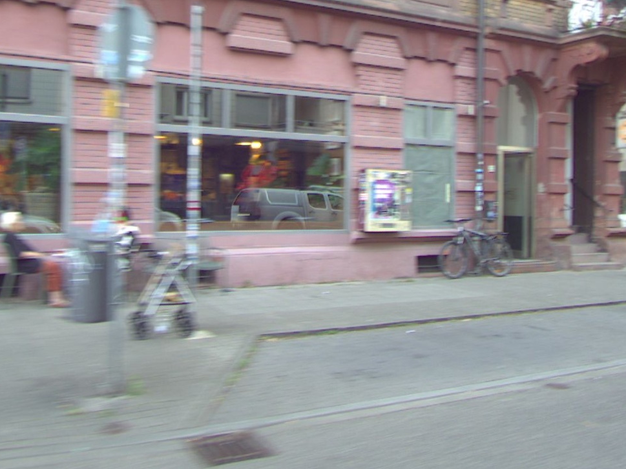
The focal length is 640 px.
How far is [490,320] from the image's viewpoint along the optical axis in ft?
27.0

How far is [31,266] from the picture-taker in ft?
24.4

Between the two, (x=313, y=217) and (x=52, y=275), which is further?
(x=313, y=217)

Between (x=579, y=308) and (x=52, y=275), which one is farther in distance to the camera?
(x=579, y=308)

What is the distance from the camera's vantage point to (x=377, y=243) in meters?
11.4

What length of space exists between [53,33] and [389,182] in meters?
5.92

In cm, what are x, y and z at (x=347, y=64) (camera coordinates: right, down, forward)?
(57, -282, 1096)

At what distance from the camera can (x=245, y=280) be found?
992 cm

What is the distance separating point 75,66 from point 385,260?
612cm

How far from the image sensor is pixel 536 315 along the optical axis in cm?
862

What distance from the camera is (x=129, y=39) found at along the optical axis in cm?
460

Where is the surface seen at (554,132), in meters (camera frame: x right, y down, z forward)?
(4.89, -2.04, 13.82)

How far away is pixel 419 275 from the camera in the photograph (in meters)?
11.4

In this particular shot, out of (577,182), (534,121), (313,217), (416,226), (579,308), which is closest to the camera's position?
(579,308)

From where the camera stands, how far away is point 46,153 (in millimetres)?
8282

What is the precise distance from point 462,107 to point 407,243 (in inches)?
109

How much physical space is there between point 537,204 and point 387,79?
455cm

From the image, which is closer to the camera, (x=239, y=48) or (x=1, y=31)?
(x=1, y=31)

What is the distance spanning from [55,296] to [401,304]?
4.45m

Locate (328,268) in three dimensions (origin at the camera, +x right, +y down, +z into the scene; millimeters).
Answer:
(233, 542, 10795)

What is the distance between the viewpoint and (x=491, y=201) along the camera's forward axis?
12.7m

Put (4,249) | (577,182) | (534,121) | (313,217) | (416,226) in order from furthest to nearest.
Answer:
(577,182), (534,121), (416,226), (313,217), (4,249)

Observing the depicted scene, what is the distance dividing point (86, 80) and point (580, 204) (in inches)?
444
